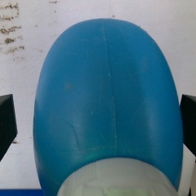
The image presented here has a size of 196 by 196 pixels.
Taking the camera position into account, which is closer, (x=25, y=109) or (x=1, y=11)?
(x=1, y=11)

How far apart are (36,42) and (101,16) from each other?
78 mm

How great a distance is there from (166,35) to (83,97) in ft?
0.58

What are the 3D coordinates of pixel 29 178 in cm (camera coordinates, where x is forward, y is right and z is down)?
(25.7, -10.3, 12.2)

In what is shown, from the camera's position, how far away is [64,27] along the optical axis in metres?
0.19

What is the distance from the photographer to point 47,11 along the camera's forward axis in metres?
0.19

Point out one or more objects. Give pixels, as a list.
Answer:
- bottle (107,94)

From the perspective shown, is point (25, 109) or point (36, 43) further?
point (25, 109)

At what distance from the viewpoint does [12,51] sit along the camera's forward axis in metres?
0.20

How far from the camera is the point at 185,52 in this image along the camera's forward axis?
0.21 meters

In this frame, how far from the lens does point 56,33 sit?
0.636 ft

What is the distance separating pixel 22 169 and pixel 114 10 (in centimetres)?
24.5

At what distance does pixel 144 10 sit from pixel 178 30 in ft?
0.15

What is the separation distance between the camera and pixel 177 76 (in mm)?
222

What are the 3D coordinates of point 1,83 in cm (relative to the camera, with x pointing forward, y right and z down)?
(20.6, -11.9, -1.9)

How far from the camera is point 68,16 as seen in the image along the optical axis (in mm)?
190

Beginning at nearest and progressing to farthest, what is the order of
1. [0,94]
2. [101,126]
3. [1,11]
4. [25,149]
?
[101,126]
[1,11]
[0,94]
[25,149]

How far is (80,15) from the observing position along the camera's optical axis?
0.625 ft
